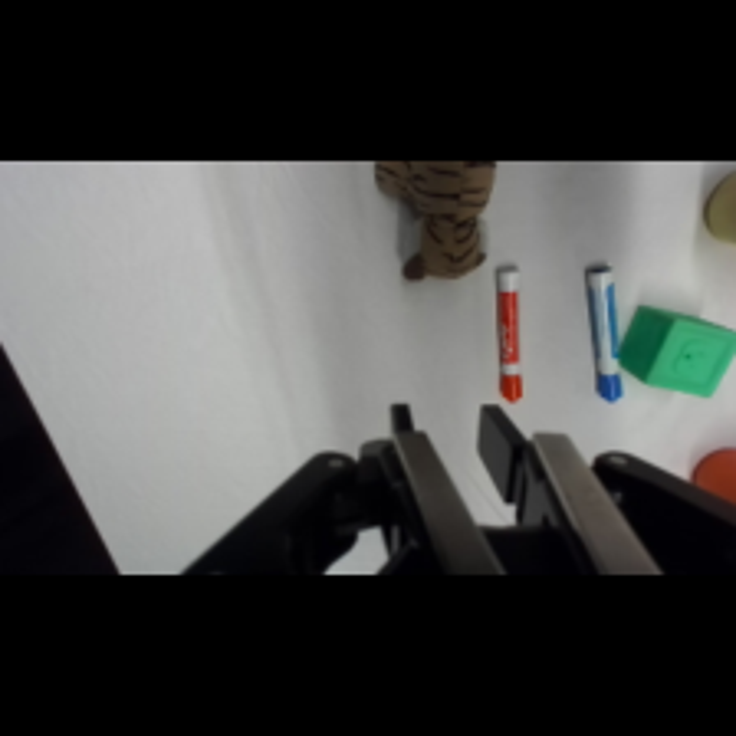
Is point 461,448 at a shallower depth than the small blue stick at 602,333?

no

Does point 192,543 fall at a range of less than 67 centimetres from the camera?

yes

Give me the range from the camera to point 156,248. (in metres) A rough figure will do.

around 0.36 metres

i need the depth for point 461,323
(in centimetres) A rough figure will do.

around 37 centimetres

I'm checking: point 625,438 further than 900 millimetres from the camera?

no

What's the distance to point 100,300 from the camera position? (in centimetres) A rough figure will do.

around 38 centimetres

